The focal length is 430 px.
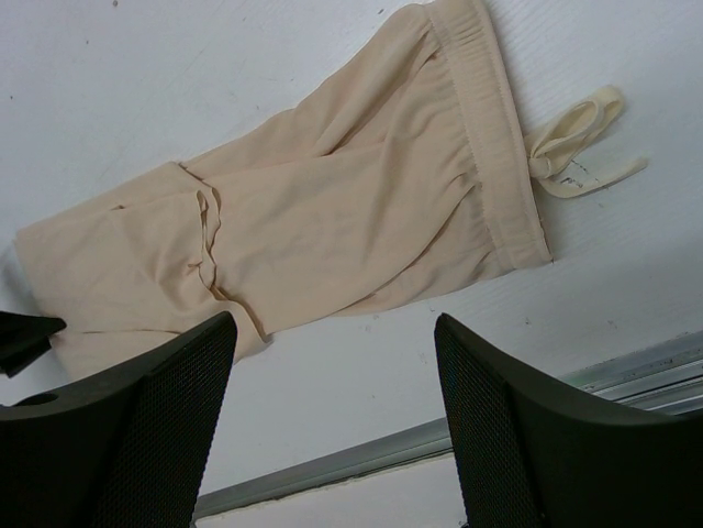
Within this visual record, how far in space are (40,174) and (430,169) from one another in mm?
485

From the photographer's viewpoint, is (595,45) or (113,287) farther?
(113,287)

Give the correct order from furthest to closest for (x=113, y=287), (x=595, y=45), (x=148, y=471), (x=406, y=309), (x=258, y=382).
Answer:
(x=113, y=287) > (x=258, y=382) > (x=406, y=309) > (x=595, y=45) > (x=148, y=471)

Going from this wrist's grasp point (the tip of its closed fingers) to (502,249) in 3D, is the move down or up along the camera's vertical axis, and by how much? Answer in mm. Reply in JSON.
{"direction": "up", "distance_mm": 31}

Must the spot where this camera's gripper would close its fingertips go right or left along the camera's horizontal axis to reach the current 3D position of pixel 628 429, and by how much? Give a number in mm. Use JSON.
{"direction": "right", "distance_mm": 36}

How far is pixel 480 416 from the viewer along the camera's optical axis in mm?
96

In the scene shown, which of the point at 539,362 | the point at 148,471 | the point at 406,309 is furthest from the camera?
the point at 406,309

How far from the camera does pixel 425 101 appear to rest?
29.3 cm

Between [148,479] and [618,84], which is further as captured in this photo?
[618,84]

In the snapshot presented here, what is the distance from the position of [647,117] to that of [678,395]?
18.9cm

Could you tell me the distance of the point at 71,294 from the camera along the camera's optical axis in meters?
0.546

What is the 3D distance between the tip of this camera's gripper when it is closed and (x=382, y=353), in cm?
24.4

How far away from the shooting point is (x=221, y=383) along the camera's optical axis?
132 mm

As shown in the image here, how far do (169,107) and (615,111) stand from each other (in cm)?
36.9

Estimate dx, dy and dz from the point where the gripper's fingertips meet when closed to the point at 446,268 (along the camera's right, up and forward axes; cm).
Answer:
(7.9, 1.8, 18.3)

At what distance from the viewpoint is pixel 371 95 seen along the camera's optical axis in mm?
309

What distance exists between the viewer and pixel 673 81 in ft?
0.810

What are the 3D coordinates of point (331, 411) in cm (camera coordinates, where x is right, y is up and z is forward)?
(-2.1, -14.1, 42.9)

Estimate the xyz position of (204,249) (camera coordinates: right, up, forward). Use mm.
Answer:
(-143, 21, 418)

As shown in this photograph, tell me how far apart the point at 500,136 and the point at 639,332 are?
165 mm

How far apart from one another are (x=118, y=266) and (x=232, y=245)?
0.592 ft

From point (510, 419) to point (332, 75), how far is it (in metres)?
0.307

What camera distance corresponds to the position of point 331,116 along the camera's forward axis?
1.095 ft

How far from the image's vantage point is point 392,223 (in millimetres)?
333

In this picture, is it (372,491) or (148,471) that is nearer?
(148,471)

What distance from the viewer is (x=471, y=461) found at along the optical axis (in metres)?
0.102

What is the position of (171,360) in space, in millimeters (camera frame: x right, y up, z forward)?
(-41, -20, 98)
